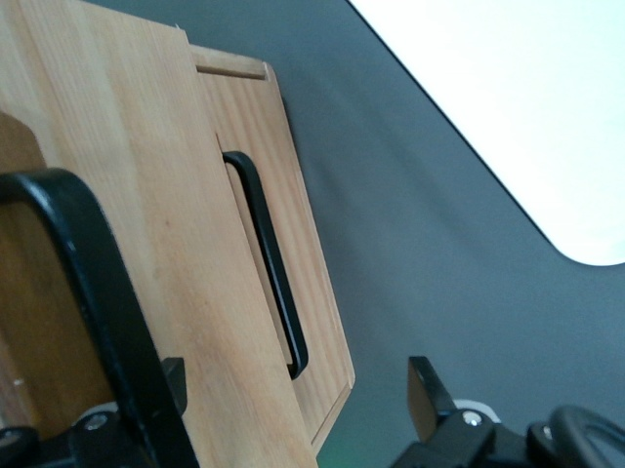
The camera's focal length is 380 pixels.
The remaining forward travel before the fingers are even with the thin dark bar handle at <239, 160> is 0.102 meters.
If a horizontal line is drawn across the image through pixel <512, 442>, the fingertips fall above it.
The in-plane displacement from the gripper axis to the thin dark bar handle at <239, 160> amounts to 0.041 meters to the left and 0.089 meters up.
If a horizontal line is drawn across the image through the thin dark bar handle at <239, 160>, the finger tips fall below it.
